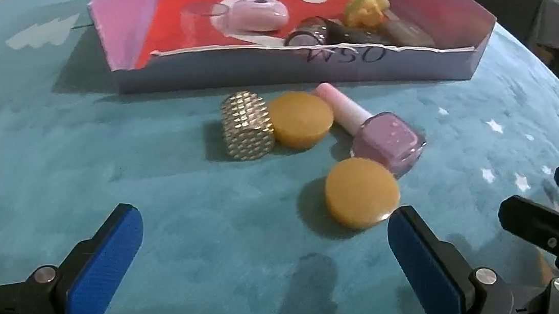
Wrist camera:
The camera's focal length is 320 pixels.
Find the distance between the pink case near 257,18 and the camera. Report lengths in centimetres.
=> About 26.3 centimetres.
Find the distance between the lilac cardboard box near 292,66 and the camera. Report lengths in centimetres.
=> About 20.2 centimetres.
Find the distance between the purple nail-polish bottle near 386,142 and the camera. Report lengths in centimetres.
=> About 16.3 centimetres.
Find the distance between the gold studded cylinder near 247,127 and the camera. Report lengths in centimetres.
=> About 16.0 centimetres.
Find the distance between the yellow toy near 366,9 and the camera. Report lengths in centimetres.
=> About 27.2 centimetres.
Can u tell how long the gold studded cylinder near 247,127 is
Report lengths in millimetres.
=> About 39 millimetres.
